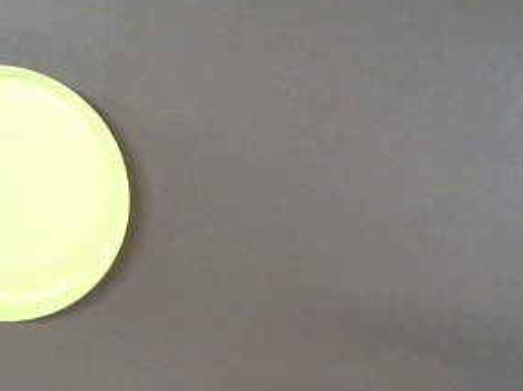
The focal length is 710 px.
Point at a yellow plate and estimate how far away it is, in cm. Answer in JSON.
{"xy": [0, 182], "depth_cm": 51.6}
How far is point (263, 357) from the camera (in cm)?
54.4
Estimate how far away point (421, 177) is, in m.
0.523
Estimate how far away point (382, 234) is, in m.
0.530
